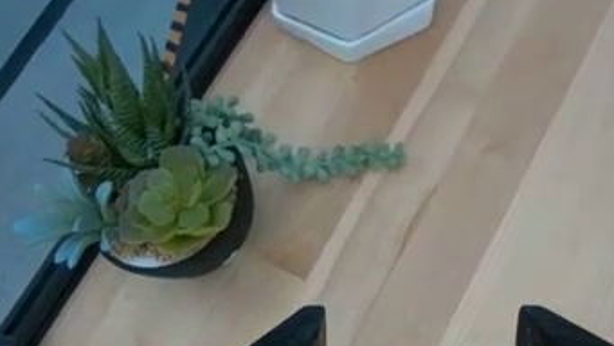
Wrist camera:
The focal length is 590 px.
**Distance, the succulent located at [166, 202] to point [148, 254], in centimetres?**
Around 3.2 cm.

**Distance, point [577, 218] to point [326, 309], in centimetres?**
Around 16.3 cm.

**Distance, point [352, 282] to point [182, 301], in centimetres?**
Around 11.2 cm.

**Distance, point [569, 107] to point [544, 204], in centimetres?**
Around 7.1 cm.

**Check: the succulent located at [166, 202] nearer than 70 cm to camera? (yes/no)**
Yes.

